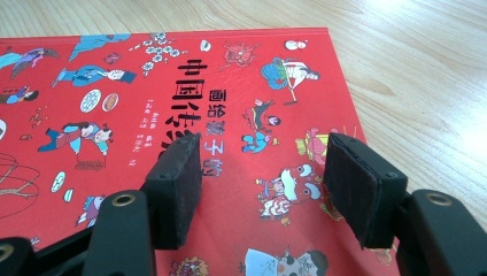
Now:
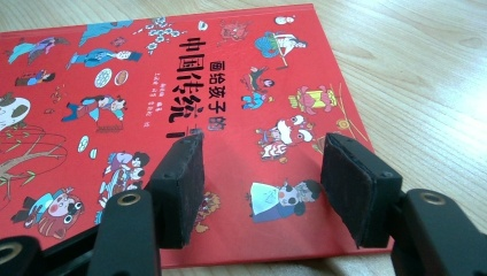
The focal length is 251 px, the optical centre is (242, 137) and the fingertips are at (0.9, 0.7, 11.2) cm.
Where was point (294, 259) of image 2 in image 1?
out of view
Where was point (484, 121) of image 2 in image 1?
out of view
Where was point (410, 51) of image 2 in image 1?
[433, 88]
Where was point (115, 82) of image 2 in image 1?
[103, 107]
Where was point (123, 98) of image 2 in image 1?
[109, 127]
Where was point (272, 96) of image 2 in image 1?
[277, 137]
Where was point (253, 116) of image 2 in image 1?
[253, 162]
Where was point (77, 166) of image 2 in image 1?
[48, 210]
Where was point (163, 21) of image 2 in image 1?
[163, 37]
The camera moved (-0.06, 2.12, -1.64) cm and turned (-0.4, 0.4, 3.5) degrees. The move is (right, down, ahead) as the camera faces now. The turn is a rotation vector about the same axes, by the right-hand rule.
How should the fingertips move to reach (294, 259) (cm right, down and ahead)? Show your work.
In image 1: out of view, so can't triangulate
Depth: about 10.0 cm
Right of the camera = (x - centre x) * depth / focal length = (294 - 242) * 10.0 / 251 = 2.1 cm
Down from the camera = (y - centre y) * depth / focal length = (259 - 137) * 10.0 / 251 = 4.9 cm
From the fingertips = (right, down, depth) - fingertips = (2.1, 4.9, 10.0) - (0.9, 0.7, 11.2) = (1.2, 4.2, -1.2) cm
Between the fingers? no
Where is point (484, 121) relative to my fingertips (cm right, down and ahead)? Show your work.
In image 1: out of view, so can't triangulate
Depth: about 13.3 cm
Right of the camera = (x - centre x) * depth / focal length = (484 - 242) * 13.3 / 251 = 12.8 cm
Down from the camera = (y - centre y) * depth / focal length = (121 - 137) * 13.3 / 251 = -0.8 cm
From the fingertips = (right, down, depth) - fingertips = (12.8, -0.8, 13.3) - (0.9, 0.7, 11.2) = (11.9, -1.5, 2.1) cm
Between the fingers? no
